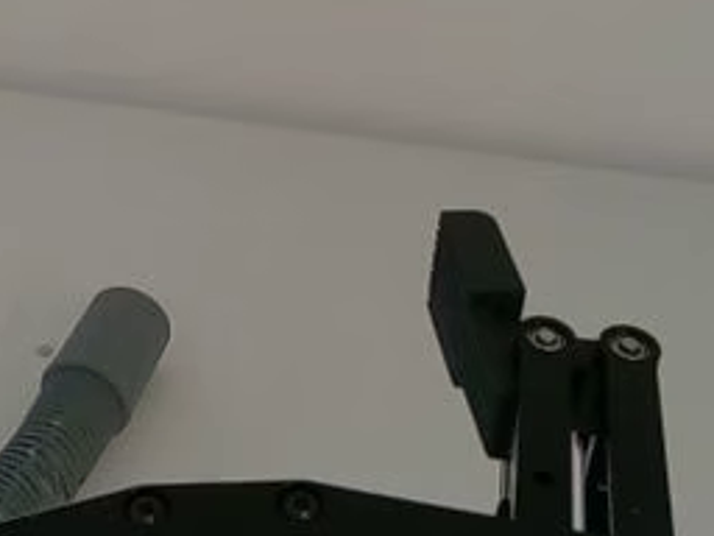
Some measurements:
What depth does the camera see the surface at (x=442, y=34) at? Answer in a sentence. The surface at (x=442, y=34) sits about 17.9 inches away.
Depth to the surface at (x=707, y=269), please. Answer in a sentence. The depth is 17.2 inches.
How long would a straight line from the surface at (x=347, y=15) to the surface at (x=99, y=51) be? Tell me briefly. About 4.4 inches, straight-line.
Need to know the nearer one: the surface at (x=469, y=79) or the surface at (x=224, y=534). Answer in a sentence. I'd say the surface at (x=224, y=534).
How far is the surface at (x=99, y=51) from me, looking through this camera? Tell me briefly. Depth: 18.6 inches.
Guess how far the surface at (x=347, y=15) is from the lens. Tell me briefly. 17.8 inches from the camera.
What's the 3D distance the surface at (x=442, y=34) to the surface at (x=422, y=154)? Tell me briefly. About 2.0 inches apart.
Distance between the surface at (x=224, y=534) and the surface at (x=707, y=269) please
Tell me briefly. Estimated: 13.8 inches.
